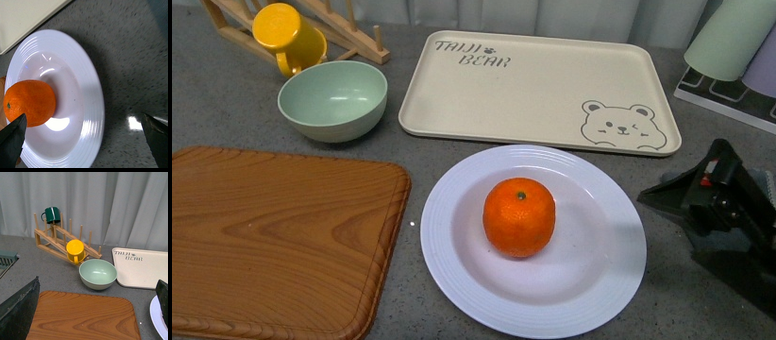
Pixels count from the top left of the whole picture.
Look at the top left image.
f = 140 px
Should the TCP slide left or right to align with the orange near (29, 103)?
left
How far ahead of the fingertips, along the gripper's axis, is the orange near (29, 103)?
6.6 cm
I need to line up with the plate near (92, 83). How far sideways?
1.7 cm right
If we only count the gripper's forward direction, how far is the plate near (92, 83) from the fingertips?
5.7 cm
